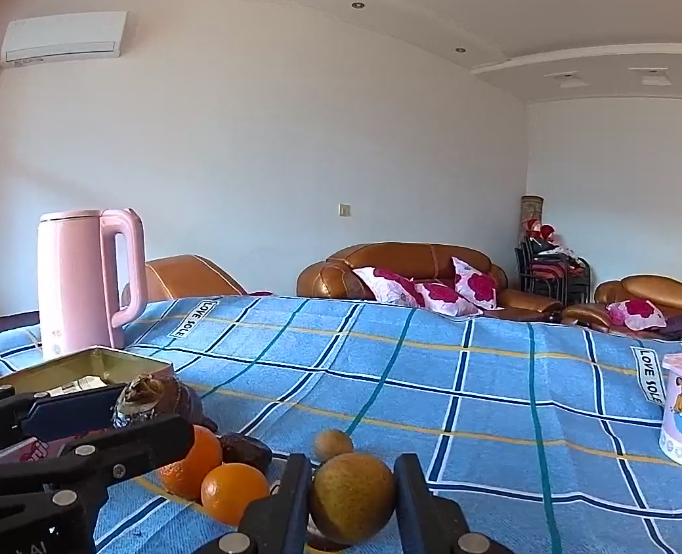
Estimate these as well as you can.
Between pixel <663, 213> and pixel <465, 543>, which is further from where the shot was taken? pixel <663, 213>
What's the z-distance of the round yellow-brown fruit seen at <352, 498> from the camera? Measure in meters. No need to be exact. 0.1
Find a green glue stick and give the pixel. can't see any green glue stick
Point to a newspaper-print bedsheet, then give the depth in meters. not in this picture
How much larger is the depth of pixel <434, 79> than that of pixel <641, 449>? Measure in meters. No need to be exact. 3.2
